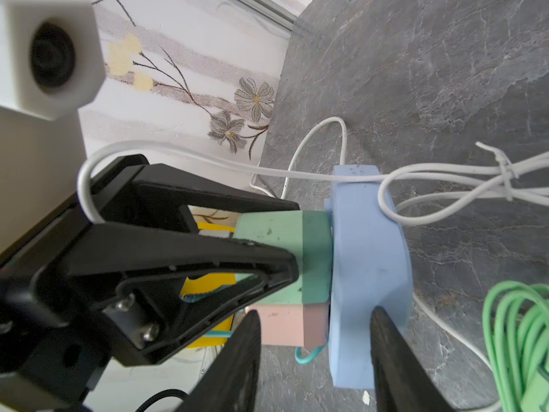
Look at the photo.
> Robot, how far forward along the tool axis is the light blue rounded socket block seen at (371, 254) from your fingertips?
15 millimetres.
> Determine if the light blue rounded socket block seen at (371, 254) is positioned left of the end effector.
No.
